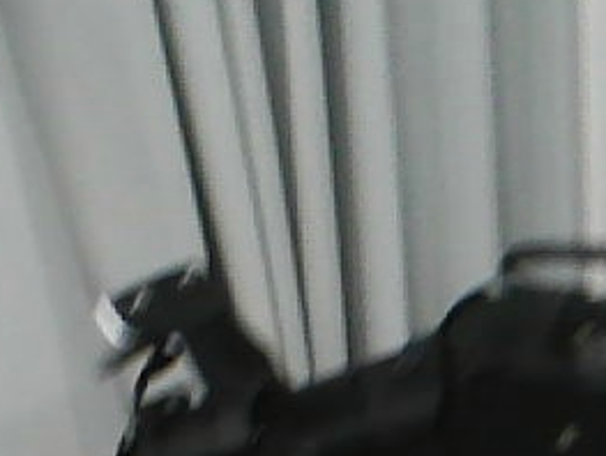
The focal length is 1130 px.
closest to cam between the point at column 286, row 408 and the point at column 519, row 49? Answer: the point at column 286, row 408
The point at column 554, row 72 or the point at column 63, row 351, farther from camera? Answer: the point at column 554, row 72
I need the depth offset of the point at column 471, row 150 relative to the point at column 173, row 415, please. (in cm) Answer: approximately 53.3 cm
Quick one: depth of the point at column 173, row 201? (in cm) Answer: approximately 77.7 cm
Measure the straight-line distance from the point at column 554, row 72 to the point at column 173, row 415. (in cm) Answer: approximately 68.2 cm
